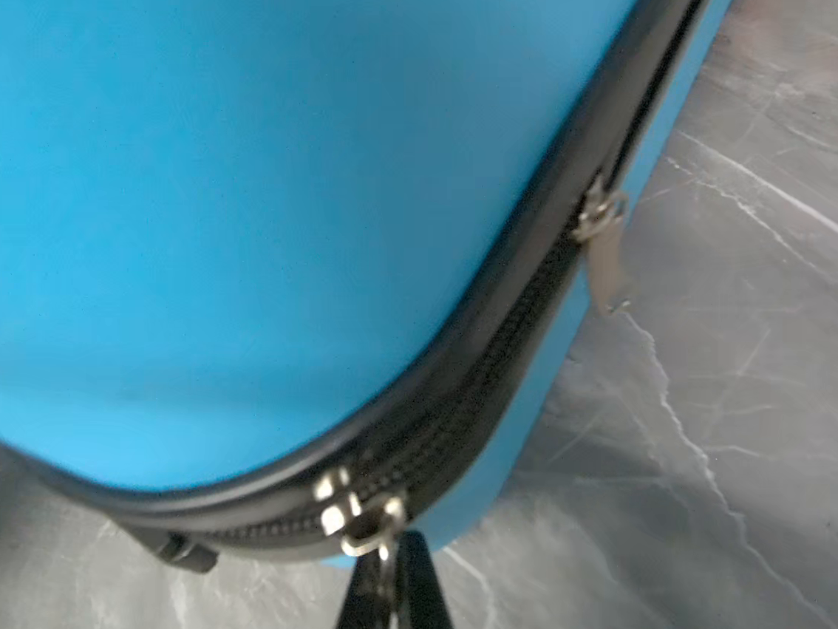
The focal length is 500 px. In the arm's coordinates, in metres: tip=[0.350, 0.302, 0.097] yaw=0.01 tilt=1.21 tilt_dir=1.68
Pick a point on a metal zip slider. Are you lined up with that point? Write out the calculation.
Metal zip slider: at (595, 235)
Where the gripper would land, going straight down: (384, 557)
Error right in the picture ≈ 0.053 m
Error up in the picture ≈ 0.056 m
Picture right, in the arm's axes = (cos(yaw), sin(yaw)) = (cos(0.01), sin(0.01)) = (1.000, 0.010)
Picture up, in the arm's axes = (-sin(yaw), cos(yaw)) = (-0.010, 1.000)
Move = error right * picture right + error up * picture up = 0.053 * (1.000, 0.010) + 0.056 * (-0.010, 1.000) = (0.052, 0.057) m
New position = tip + move = (0.350, 0.302) + (0.052, 0.057) = (0.402, 0.359) m
Distance to move = sqrt(0.052^2 + 0.057^2) = 0.077 m
Lined up (within 0.02 m)? 0.077 >= 0.02, so no
